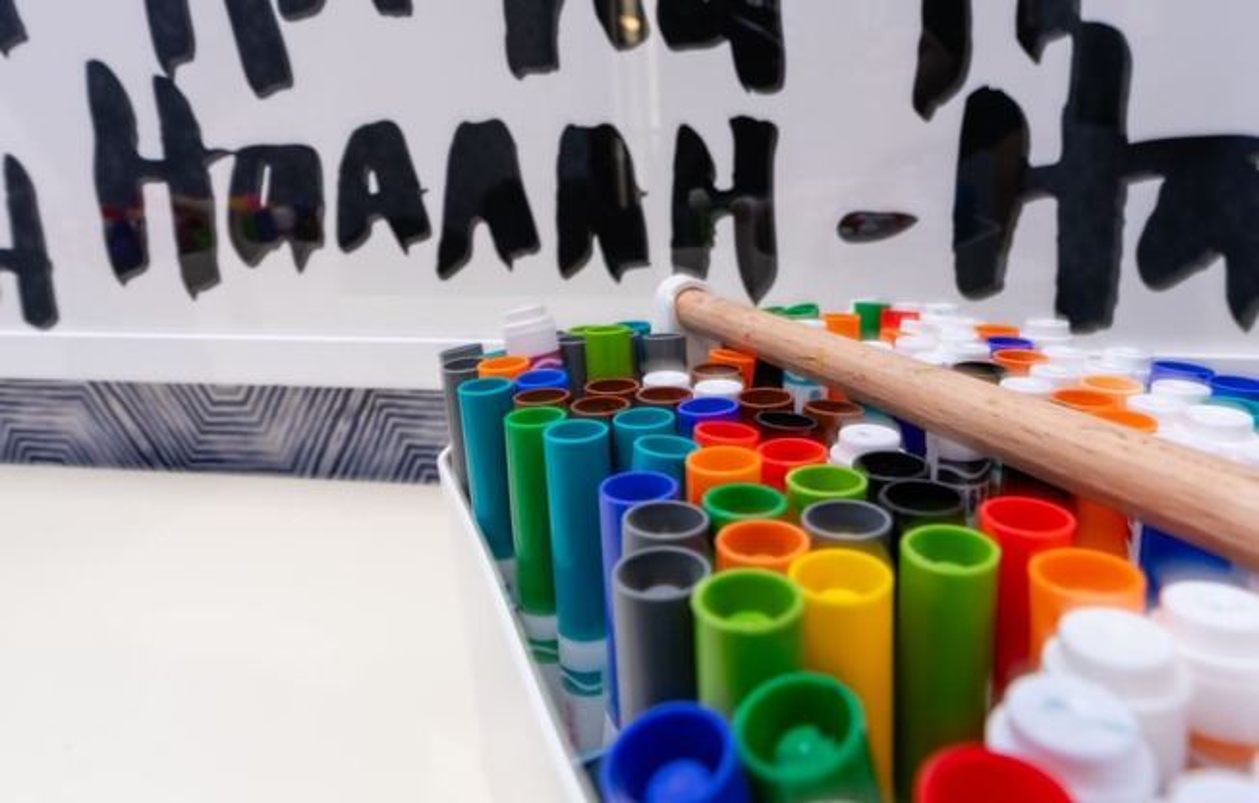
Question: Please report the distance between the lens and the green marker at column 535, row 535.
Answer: 0.212m.

